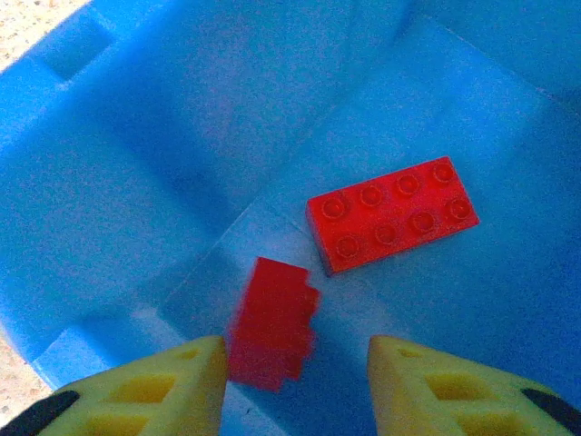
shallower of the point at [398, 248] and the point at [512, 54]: The point at [398, 248]
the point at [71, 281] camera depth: 8.5 cm
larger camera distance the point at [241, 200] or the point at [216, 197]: The point at [241, 200]
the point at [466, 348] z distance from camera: 14.8 cm
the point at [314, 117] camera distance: 16.1 cm
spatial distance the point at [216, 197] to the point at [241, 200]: 2.3 cm
